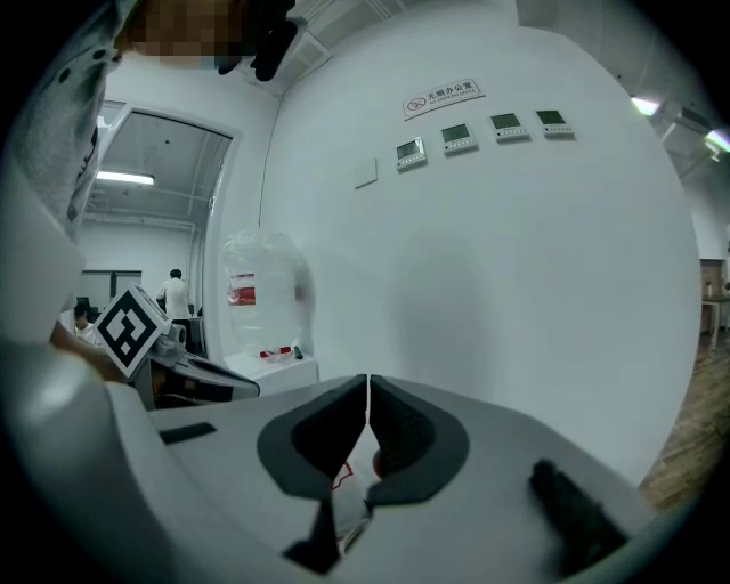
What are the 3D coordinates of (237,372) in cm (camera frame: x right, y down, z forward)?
(-41.2, 25.6, 44.2)

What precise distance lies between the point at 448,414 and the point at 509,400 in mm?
400

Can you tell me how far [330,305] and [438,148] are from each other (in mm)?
576

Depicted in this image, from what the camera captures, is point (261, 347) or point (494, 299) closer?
point (494, 299)

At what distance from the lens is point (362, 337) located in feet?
1.663

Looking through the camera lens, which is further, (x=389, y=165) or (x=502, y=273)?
(x=389, y=165)

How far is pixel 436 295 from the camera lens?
383mm

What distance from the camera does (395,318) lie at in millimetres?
444

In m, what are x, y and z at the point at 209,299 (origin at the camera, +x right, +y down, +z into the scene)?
(-0.999, 0.048, 0.862)

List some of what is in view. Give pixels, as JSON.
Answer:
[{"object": "sign", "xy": [446, 97]}]

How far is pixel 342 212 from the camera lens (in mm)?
549

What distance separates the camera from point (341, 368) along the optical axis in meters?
0.558

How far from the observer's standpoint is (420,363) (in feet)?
1.323

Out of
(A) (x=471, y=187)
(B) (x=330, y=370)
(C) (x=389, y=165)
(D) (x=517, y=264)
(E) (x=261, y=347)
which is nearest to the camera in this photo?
(D) (x=517, y=264)

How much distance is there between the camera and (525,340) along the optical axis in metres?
0.270

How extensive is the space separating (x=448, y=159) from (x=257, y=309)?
27.71 inches

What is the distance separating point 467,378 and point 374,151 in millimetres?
703

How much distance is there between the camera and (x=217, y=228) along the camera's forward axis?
35.25 inches
